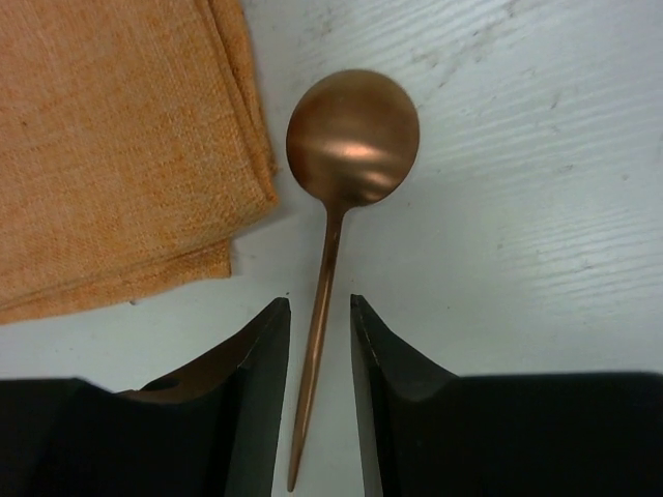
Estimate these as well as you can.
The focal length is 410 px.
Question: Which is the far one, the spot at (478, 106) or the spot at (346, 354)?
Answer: The spot at (346, 354)

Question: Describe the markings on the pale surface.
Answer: Faint grey streaks and smudges

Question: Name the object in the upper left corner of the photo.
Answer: Folded orange cloth

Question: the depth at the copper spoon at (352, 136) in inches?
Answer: 6 in

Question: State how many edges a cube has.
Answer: A cube has twelve edges.

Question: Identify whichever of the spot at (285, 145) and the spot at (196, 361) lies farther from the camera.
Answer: The spot at (285, 145)

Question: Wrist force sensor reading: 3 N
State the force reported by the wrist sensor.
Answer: 3 N

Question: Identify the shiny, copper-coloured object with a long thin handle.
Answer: It is a spoon.

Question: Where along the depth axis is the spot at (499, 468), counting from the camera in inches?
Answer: 1 in

